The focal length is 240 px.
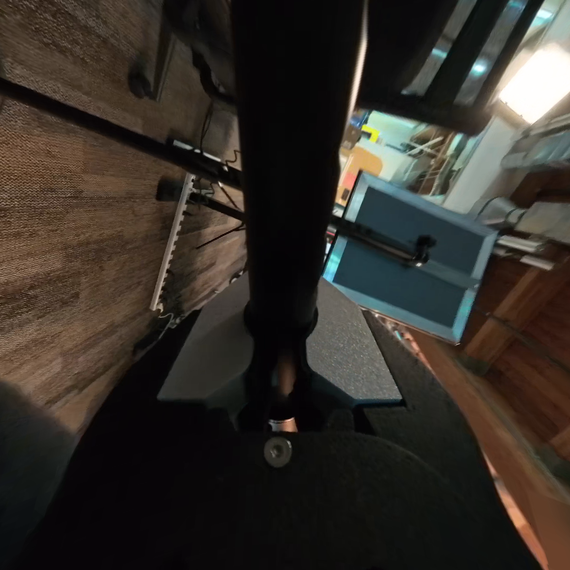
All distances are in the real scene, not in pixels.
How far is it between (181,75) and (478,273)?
134.3cm

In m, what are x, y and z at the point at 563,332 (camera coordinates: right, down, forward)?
(2.727, 0.460, 2.338)

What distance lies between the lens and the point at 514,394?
2.554 meters

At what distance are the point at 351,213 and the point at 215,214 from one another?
5.691ft

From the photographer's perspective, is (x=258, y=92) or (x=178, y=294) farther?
(x=178, y=294)

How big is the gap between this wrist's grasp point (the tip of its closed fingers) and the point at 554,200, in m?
4.368

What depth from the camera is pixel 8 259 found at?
69.2cm

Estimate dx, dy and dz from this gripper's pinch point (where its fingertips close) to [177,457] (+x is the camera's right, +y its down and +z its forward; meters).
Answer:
(-0.022, 0.050, -0.104)

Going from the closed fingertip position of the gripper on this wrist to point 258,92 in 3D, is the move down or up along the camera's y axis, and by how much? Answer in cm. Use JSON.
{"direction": "up", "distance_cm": 2.2}

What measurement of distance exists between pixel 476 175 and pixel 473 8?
3.902 m

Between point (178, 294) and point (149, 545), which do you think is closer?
point (149, 545)

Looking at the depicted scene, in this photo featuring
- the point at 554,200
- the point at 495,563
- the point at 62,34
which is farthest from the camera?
the point at 554,200

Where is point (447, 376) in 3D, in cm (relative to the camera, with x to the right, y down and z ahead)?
(188.6, 106.8, 277.9)

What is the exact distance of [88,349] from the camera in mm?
1158

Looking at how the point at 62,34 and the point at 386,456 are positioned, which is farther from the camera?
the point at 62,34

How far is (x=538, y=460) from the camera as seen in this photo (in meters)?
1.854

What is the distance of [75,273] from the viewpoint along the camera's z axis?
92.5 cm

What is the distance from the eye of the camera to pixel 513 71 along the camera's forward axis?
4.383 feet

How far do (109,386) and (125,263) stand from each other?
2.688 feet

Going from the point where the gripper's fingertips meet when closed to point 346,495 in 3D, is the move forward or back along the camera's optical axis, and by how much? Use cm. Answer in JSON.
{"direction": "back", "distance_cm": 10.9}

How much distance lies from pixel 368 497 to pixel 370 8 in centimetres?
71.1

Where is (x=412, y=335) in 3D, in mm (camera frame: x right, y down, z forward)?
(2009, 790, 3776)

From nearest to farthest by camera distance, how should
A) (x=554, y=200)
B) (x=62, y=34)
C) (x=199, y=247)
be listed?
(x=62, y=34) < (x=199, y=247) < (x=554, y=200)

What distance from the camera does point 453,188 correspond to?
3.395 metres

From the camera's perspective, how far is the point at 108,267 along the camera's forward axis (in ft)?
3.516

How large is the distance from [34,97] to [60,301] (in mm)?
749

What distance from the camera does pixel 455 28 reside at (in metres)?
0.413
